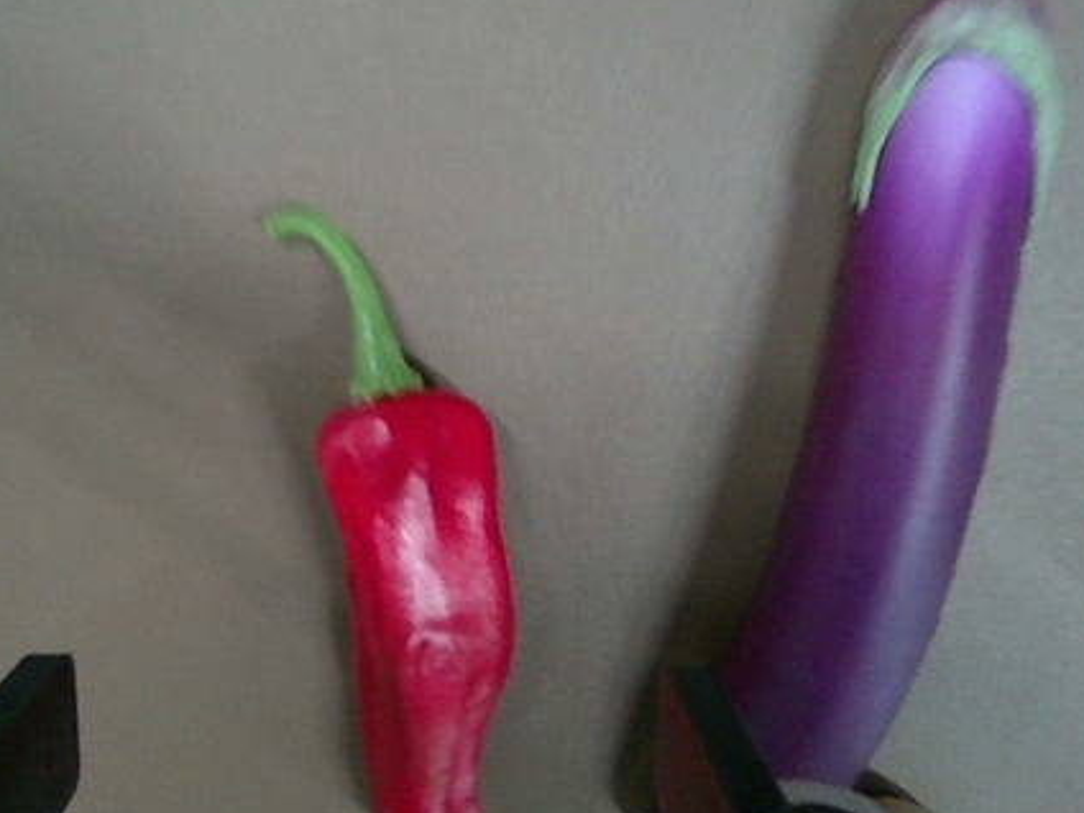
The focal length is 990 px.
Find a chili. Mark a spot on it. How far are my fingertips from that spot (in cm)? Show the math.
Where the fingertips would meet: pixel (370, 720), depth ~ 16.4 cm
Chili: pixel (423, 619), depth ~ 22.6 cm
Forward = object depth - fingertip depth = 22.6 - 16.4 = 6.2 cm
Right of the fingertips ~ 0.8 cm
Down from the fingertips ~ 0.0 cm
Total distance = sqrt(forward**2 + right**2 + down**2) = sqrt(6.2**2 + 0.8**2 + 0.0**2) = 6.3 cm
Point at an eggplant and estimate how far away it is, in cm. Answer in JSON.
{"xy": [898, 464], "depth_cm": 22.2}
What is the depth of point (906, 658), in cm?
23.3
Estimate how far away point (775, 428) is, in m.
0.251
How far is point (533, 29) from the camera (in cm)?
22.6
